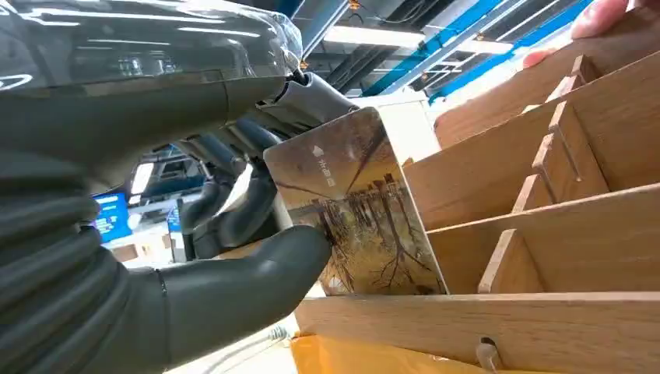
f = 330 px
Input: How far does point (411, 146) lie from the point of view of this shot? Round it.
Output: 52 centimetres.
